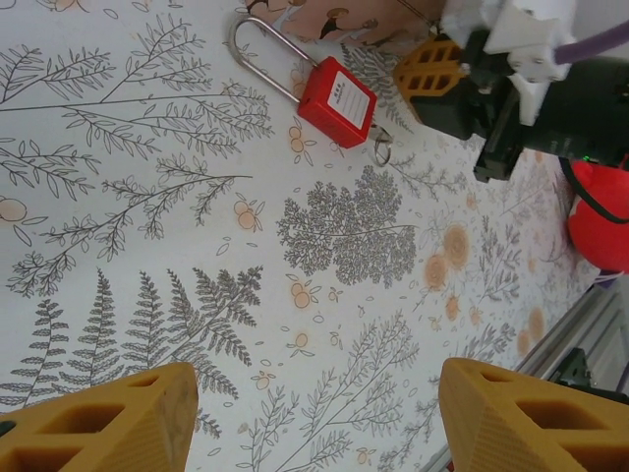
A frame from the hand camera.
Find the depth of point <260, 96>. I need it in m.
0.231 meters.
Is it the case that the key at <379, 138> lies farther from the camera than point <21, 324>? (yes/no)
Yes.
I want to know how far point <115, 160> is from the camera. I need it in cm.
17.8 centimeters.
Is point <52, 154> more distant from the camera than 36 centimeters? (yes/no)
No.
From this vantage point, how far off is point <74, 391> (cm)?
16.2 centimeters.
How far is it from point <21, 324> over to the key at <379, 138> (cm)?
24.7 centimeters.
